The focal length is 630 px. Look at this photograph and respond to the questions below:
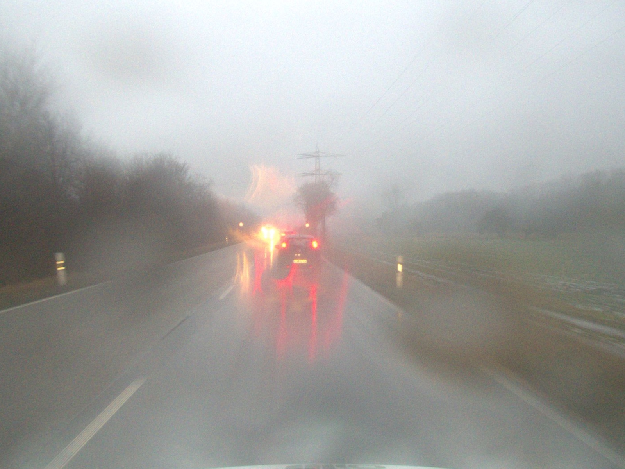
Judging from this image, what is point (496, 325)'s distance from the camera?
1045 centimetres

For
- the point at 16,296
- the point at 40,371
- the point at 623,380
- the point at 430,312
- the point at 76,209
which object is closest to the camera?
the point at 623,380

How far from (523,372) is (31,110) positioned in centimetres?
2044

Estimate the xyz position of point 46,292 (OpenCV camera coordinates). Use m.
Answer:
(-6.55, 1.36, 15.41)

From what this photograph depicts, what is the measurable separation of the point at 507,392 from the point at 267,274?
16.9 m

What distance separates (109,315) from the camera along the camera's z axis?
1149 centimetres

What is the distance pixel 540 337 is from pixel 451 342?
4.08 ft

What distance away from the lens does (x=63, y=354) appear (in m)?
7.88

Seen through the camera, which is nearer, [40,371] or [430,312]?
[40,371]

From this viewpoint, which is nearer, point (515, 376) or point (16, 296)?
point (515, 376)

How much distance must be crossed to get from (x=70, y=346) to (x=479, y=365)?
5411mm

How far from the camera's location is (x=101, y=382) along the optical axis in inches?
257

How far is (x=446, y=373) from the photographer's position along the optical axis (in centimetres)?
695

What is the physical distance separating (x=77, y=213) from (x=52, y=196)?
2.75 m

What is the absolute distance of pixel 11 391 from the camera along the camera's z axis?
6003 mm

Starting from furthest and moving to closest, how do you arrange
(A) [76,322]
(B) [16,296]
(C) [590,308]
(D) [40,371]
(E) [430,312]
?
(C) [590,308], (B) [16,296], (E) [430,312], (A) [76,322], (D) [40,371]

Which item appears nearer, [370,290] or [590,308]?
[370,290]

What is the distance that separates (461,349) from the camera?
8.63 m

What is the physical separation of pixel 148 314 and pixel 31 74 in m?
13.8

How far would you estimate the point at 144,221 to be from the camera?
43.1 meters

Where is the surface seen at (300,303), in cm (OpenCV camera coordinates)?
(-41, 235, 2257)

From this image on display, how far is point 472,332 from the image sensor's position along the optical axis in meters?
9.56

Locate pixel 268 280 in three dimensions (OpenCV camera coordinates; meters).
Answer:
(-1.59, 1.58, 22.49)
